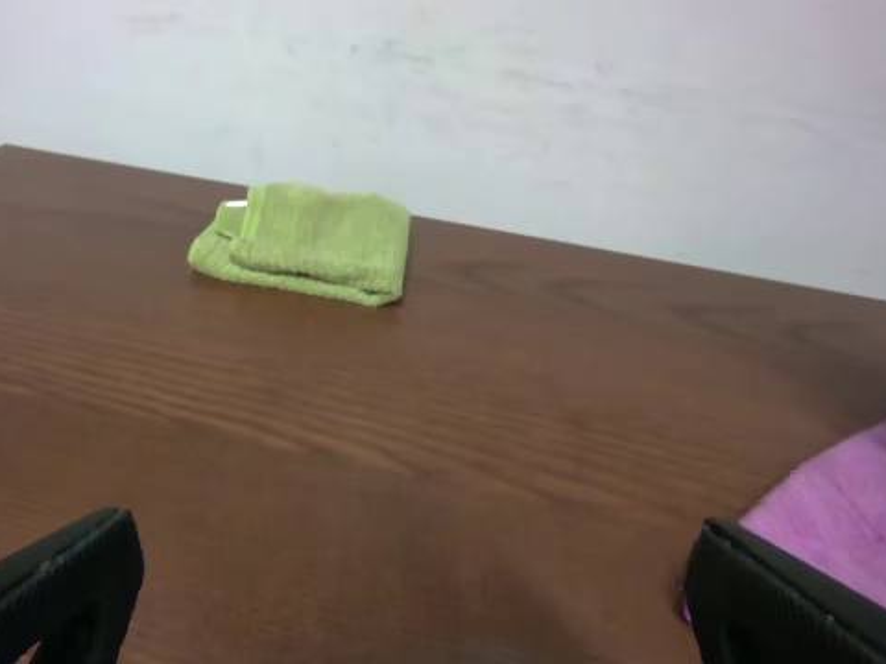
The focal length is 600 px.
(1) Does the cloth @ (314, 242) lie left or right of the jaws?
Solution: left
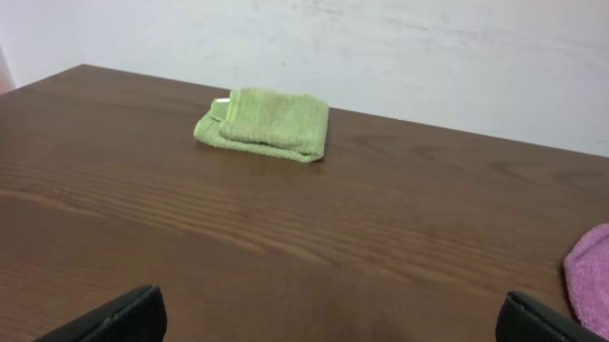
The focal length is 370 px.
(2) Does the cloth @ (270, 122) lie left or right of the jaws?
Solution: left
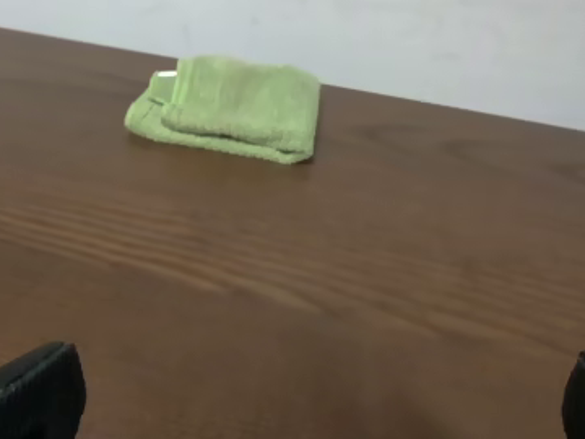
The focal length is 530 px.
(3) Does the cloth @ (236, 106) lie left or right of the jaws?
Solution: left
